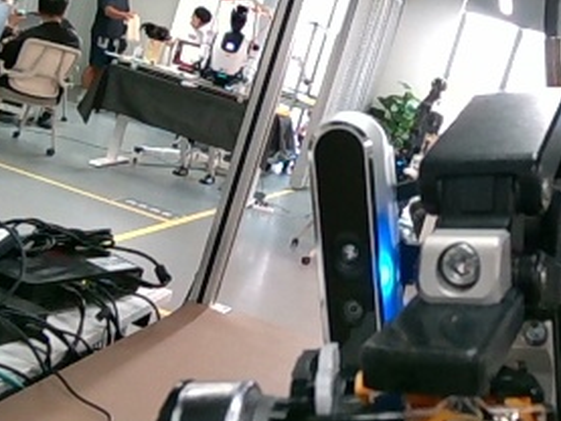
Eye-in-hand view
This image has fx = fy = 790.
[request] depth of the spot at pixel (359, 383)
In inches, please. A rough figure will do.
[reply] Approximately 6 inches
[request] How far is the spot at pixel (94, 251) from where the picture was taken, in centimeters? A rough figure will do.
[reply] Approximately 143 centimeters
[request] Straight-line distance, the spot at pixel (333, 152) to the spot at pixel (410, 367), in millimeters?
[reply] Approximately 98 millimeters
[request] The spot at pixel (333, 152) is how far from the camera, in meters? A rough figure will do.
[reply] Approximately 0.22 meters
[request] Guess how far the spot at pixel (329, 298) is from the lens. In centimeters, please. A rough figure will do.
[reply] Approximately 22 centimeters
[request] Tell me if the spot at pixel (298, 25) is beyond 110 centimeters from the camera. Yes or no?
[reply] Yes
